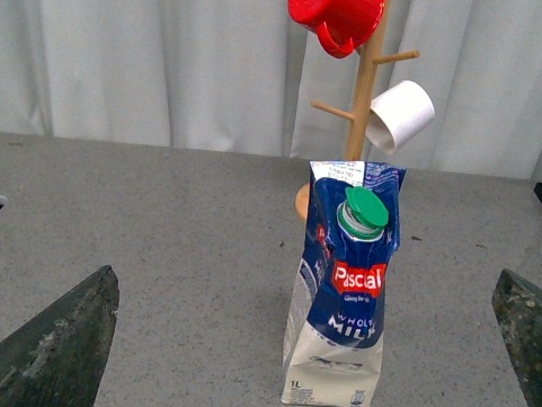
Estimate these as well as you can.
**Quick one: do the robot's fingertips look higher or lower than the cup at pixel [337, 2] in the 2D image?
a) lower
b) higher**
a) lower

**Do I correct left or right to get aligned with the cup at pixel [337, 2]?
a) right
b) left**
a) right

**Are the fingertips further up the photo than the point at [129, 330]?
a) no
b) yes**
b) yes

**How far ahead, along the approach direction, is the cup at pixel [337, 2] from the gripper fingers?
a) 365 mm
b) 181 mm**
a) 365 mm

